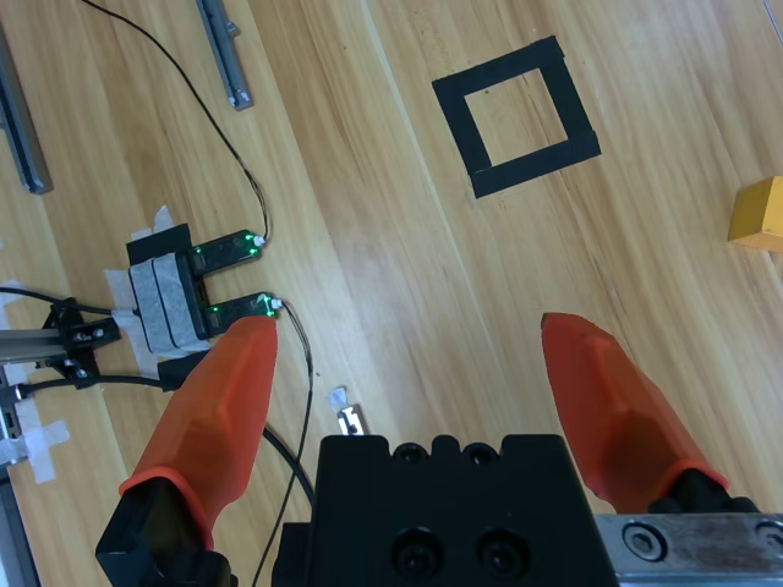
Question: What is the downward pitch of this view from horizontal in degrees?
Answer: 84°

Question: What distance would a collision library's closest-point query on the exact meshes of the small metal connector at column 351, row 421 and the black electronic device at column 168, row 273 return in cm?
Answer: 7.7 centimetres

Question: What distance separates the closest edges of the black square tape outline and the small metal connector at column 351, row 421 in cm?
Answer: 18.4 centimetres

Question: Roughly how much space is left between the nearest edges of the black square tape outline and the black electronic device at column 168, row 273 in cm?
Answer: 16.9 centimetres

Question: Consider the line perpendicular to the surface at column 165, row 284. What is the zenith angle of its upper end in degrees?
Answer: 1°

